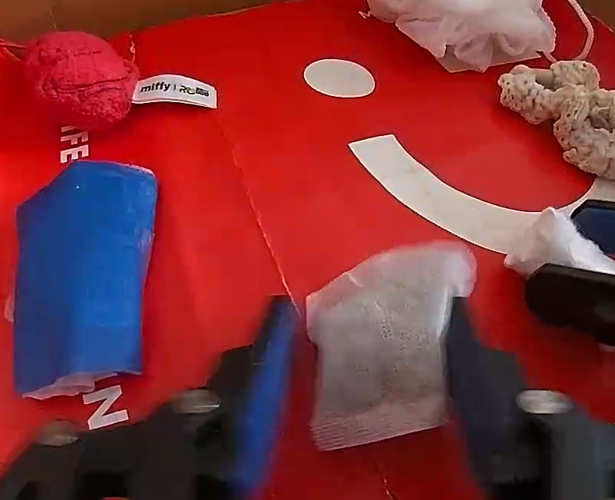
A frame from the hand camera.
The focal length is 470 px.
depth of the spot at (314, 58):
20.2 cm
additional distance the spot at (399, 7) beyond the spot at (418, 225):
3.8 cm
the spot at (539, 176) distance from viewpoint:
16.5 cm
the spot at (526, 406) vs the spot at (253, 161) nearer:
the spot at (526, 406)
